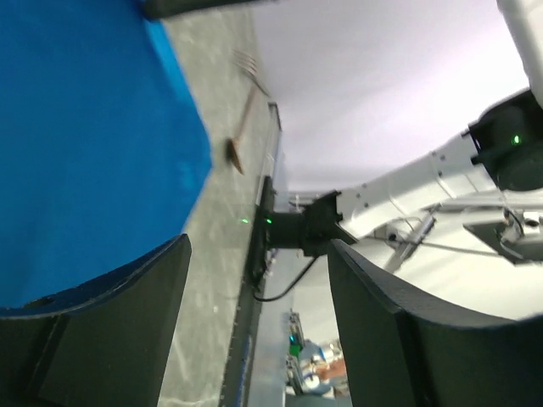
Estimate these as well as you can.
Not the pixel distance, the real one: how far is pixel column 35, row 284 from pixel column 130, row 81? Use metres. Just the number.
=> 0.126
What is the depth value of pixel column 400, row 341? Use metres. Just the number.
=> 0.066
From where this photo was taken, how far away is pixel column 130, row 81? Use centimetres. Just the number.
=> 20.1
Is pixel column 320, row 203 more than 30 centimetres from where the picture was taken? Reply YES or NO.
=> YES
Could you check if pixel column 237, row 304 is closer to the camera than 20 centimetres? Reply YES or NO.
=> NO
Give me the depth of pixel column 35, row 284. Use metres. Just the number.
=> 0.138
